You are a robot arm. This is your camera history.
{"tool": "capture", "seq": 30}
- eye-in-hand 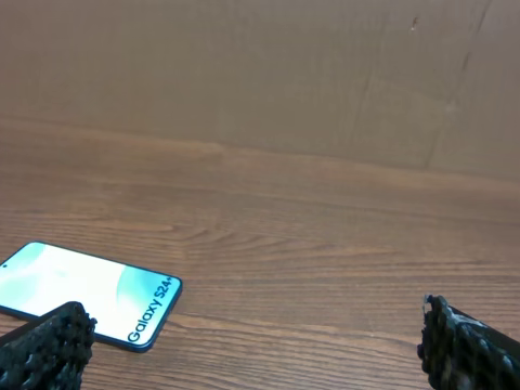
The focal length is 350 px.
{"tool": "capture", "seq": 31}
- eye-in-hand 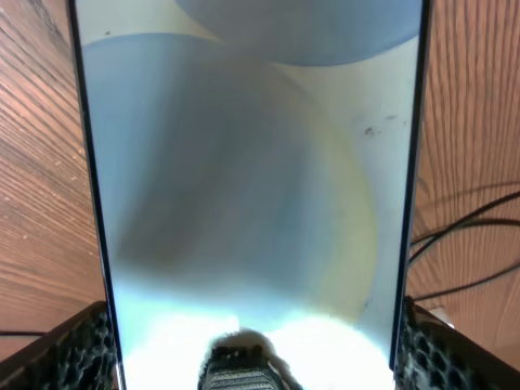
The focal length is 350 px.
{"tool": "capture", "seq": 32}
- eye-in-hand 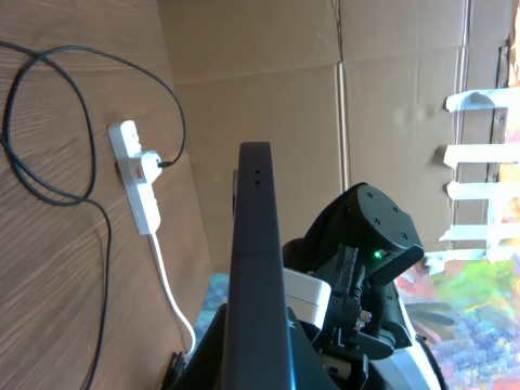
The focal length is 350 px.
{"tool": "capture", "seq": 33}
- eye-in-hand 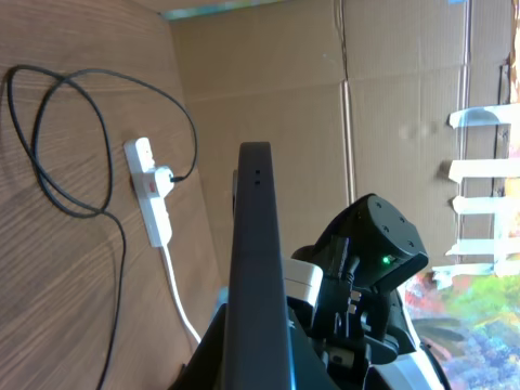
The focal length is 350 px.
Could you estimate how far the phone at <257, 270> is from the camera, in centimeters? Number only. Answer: 7.8
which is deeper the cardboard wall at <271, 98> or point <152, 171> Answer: cardboard wall at <271, 98>
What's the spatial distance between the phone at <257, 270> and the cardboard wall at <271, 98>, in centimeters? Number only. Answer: 91.3
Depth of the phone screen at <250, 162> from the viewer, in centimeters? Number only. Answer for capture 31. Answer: 7.2
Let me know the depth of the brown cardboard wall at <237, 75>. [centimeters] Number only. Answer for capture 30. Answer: 56.2
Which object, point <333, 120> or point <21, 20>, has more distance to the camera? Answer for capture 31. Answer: point <21, 20>
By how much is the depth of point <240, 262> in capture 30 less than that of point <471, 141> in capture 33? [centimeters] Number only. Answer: 57.2
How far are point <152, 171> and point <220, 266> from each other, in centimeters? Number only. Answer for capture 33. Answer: 57.6
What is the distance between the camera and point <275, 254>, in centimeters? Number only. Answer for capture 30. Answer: 37.7
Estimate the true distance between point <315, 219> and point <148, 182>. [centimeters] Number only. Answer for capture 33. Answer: 56.8
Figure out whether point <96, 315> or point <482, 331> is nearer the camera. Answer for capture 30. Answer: point <482, 331>
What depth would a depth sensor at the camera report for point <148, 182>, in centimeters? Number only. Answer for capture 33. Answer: 61.4
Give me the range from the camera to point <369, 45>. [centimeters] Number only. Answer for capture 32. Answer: 86.3
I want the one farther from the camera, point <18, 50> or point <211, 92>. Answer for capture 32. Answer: point <211, 92>
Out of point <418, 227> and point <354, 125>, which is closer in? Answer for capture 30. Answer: point <418, 227>
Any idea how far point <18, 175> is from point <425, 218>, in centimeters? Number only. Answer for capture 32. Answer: 98.4
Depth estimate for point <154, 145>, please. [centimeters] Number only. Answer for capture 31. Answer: 7.1
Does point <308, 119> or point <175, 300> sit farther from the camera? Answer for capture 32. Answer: point <308, 119>
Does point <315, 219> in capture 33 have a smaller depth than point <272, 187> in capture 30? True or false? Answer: false
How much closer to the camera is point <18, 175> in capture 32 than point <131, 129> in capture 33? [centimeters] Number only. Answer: 26.5
